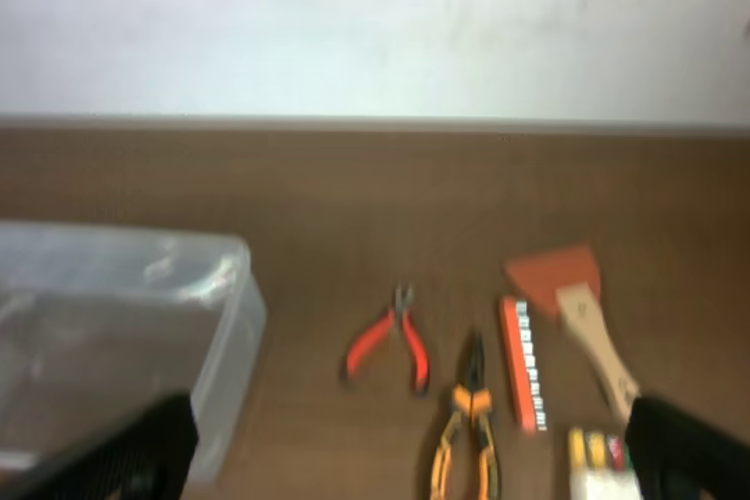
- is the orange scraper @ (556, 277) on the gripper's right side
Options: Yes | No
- Yes
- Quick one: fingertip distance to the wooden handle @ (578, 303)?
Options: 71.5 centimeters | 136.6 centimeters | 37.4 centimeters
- 37.4 centimeters
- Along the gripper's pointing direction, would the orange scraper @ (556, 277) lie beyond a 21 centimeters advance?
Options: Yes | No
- Yes
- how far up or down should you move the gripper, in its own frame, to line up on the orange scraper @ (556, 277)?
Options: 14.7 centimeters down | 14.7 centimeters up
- 14.7 centimeters down
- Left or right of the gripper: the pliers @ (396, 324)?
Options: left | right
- left
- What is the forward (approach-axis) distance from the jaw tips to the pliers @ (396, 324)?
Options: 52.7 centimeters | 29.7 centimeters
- 29.7 centimeters
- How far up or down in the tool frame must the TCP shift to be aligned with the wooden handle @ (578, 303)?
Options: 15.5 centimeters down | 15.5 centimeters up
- 15.5 centimeters down
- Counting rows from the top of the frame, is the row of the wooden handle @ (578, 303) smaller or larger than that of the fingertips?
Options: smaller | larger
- smaller
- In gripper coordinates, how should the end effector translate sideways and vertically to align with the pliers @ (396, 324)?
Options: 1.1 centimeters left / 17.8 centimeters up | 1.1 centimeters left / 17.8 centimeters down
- 1.1 centimeters left / 17.8 centimeters down
